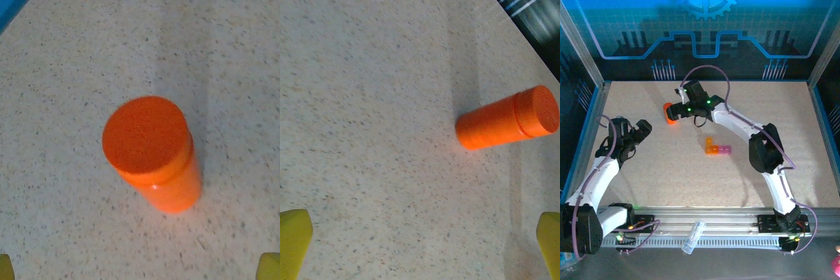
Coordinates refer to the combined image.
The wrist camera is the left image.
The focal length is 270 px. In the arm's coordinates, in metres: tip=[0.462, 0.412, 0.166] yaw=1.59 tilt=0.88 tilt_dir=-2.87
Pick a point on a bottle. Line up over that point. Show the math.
Bottle: pixel (154, 155)
Spot straight below the gripper: (185, 272)
Offset right in the image ≈ 0.001 m
Offset up in the image ≈ 0.058 m
Image right, in the arm's axes = (cos(yaw), sin(yaw)) = (cos(1.59), sin(1.59)) = (-0.019, 1.000)
Image up, in the arm's axes = (-sin(yaw), cos(yaw)) = (-1.000, -0.019)
Move = offset right × image right + offset up × image up = 0.001 × (-0.019, 1.000) + 0.058 × (-1.000, -0.019) = (-0.058, 0.000) m
Goal = tip + move = (0.462, 0.412) + (-0.058, 0.000) = (0.404, 0.412) m
Distance to move = √((-0.058)² + 0.000²) = 0.058 m
Lined up before moving (within 0.02 m)? 0.058 ≥ 0.02, so no
